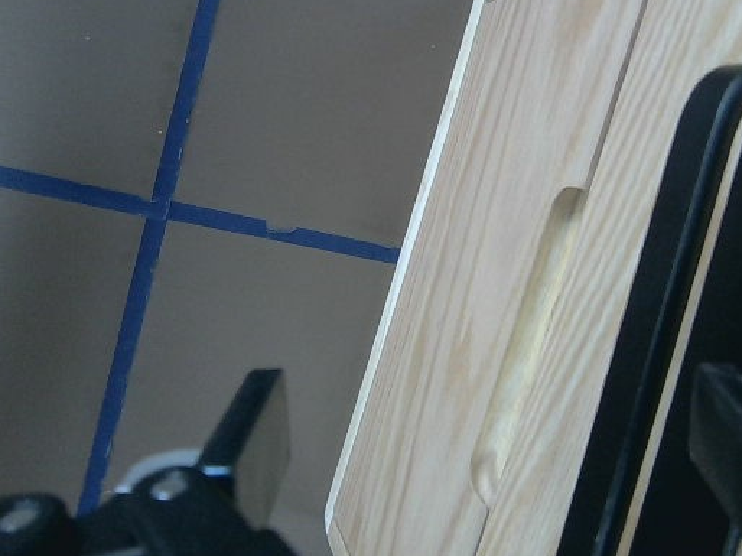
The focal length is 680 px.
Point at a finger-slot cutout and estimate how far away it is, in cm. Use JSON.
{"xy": [536, 342], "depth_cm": 26.1}
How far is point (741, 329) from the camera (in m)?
0.16
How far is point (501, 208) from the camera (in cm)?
29.6
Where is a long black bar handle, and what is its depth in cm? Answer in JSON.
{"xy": [680, 301], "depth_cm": 15.2}
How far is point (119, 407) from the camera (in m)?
0.35
